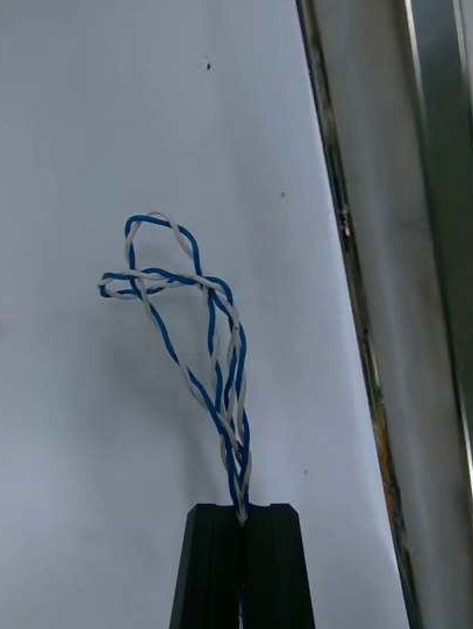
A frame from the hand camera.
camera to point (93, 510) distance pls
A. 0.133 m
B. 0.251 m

A

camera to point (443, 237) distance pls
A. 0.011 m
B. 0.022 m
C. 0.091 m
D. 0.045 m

C

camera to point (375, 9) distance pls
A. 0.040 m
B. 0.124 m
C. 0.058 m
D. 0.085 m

D

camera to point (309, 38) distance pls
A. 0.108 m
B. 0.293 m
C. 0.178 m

A

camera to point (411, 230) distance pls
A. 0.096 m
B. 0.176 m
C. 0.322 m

A

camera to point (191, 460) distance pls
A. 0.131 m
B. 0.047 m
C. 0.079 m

A

